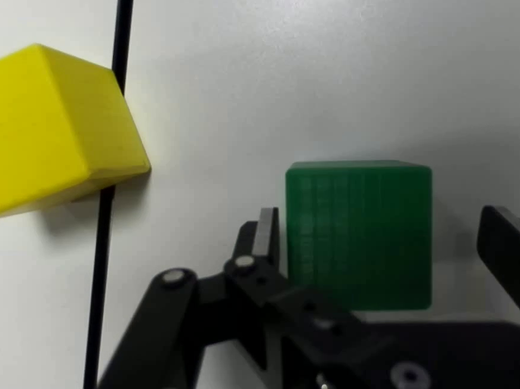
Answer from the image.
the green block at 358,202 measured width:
5 centimetres
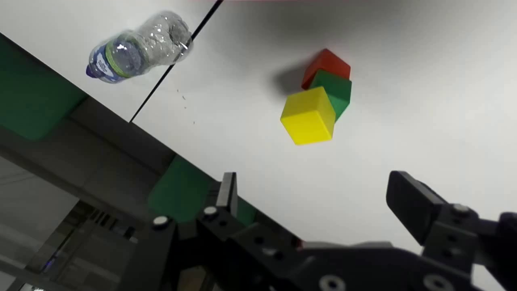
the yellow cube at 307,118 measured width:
7 centimetres
